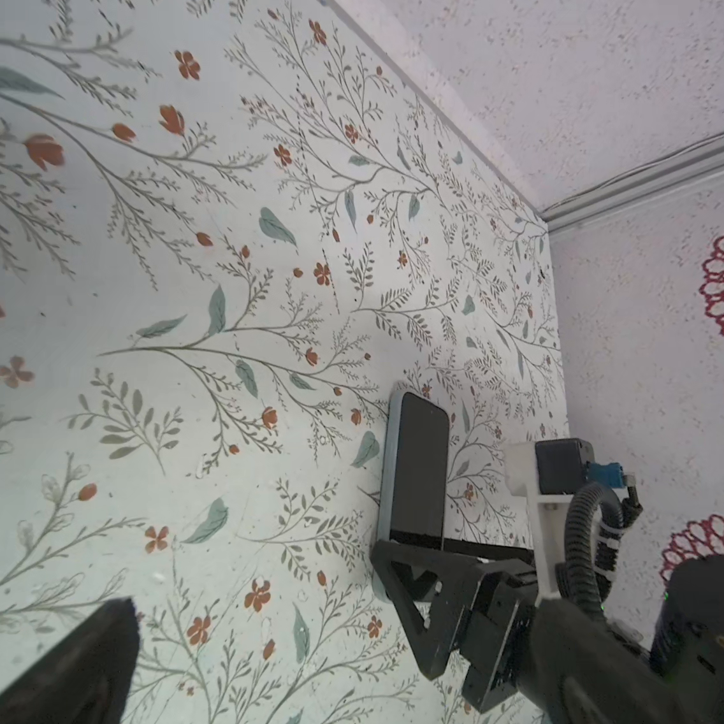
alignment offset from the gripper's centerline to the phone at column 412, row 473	right 64 mm, down 128 mm
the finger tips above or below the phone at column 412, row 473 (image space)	below
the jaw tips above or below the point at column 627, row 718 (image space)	above
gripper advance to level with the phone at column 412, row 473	211 mm
